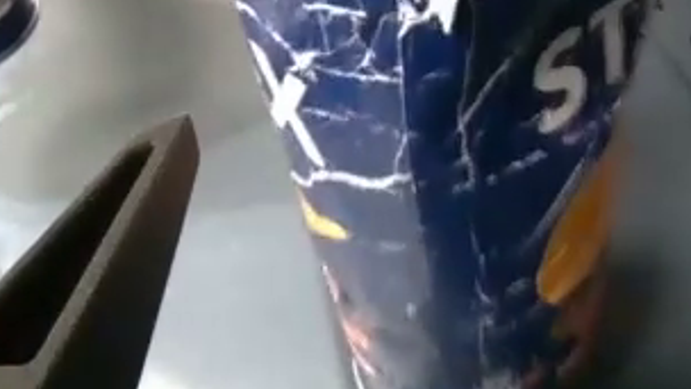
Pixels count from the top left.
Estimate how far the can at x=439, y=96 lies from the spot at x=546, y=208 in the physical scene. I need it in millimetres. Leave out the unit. 35
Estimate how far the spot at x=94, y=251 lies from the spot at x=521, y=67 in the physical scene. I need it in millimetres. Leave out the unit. 60
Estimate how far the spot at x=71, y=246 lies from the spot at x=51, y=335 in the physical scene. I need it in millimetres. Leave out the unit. 16
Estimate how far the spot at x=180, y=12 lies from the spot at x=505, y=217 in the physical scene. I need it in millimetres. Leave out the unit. 286
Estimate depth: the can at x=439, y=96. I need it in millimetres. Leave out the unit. 99
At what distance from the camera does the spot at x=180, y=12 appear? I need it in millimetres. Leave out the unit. 369
